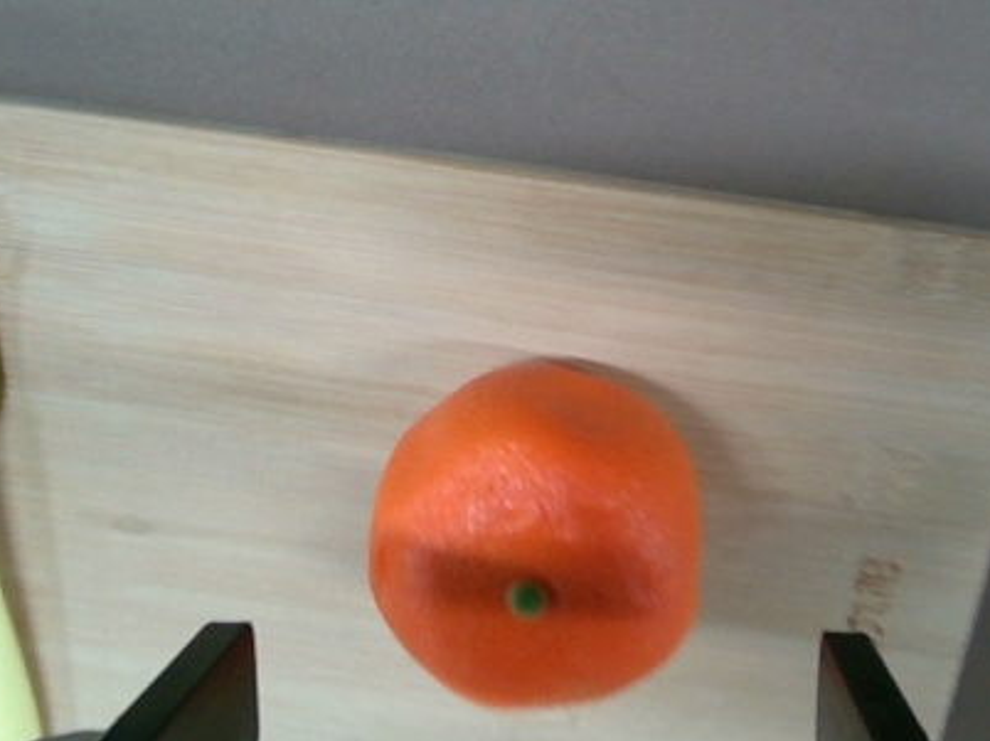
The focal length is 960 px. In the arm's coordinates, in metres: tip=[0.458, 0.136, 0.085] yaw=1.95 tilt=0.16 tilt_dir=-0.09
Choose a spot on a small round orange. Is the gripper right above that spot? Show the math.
Small round orange: at (535, 530)
Going straight down, the gripper lands at: (555, 611)
Error right in the picture ≈ -0.003 m
Error up in the picture ≈ 0.016 m
Picture right, in the arm's axes = (cos(yaw), sin(yaw)) = (cos(1.95), sin(1.95)) = (-0.370, 0.929)
Picture up, in the arm's axes = (-sin(yaw), cos(yaw)) = (-0.929, -0.370)
Move = error right × picture right + error up × picture up = -0.003 × (-0.370, 0.929) + 0.016 × (-0.929, -0.370) = (-0.014, -0.009) m
Goal = tip + move = (0.458, 0.136) + (-0.014, -0.009) = (0.444, 0.127) m
Distance to move = √((-0.014)² + (-0.009)²) = 0.017 m
Lined up (within 0.02 m)? 0.017 < 0.02, so yes
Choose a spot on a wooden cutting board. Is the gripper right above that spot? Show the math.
Wooden cutting board: at (299, 340)
Going straight down, the gripper lands at: (555, 611)
Error right in the picture ≈ -0.069 m
Error up in the picture ≈ 0.041 m
Picture right, in the arm's axes = (cos(yaw), sin(yaw)) = (cos(1.95), sin(1.95)) = (-0.370, 0.929)
Picture up, in the arm's axes = (-sin(yaw), cos(yaw)) = (-0.929, -0.370)
Move = error right × picture right + error up × picture up = -0.069 × (-0.370, 0.929) + 0.041 × (-0.929, -0.370) = (-0.013, -0.079) m
Goal = tip + move = (0.458, 0.136) + (-0.013, -0.079) = (0.445, 0.057) m
Distance to move = √((-0.013)² + (-0.079)²) = 0.080 m
Lined up (within 0.02 m)? 0.080 ≥ 0.02, so no
